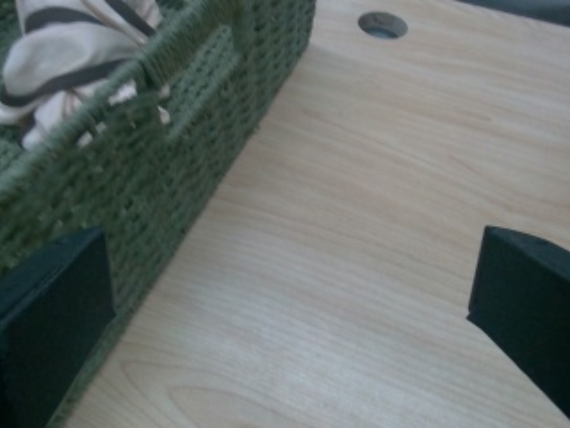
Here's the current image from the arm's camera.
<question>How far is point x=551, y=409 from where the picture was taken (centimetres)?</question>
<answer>20.6 centimetres</answer>
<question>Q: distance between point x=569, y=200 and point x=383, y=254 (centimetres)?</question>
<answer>14.8 centimetres</answer>
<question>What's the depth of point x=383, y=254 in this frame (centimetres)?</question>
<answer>24.7 centimetres</answer>
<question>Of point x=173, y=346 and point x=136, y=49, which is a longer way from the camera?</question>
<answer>point x=136, y=49</answer>
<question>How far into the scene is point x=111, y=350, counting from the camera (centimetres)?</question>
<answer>19.8 centimetres</answer>
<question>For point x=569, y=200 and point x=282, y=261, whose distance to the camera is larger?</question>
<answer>point x=569, y=200</answer>
